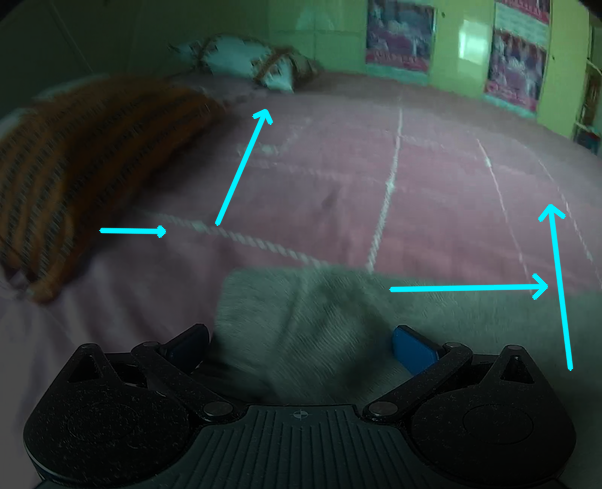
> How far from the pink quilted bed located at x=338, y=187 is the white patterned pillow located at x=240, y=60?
roughly 55.7 centimetres
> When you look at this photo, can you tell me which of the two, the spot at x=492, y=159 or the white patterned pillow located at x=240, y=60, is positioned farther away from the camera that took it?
the white patterned pillow located at x=240, y=60
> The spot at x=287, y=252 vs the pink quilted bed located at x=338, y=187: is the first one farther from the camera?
no
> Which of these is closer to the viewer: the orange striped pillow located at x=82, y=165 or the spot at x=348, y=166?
the orange striped pillow located at x=82, y=165
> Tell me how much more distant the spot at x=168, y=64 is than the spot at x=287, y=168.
roughly 40.0 centimetres
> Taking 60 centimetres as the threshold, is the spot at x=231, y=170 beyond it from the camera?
no
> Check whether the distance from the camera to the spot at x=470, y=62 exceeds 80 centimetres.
yes
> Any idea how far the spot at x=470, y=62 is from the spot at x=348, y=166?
roughly 159.6 centimetres
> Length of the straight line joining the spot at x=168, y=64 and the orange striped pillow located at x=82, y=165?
roughly 81.2 centimetres
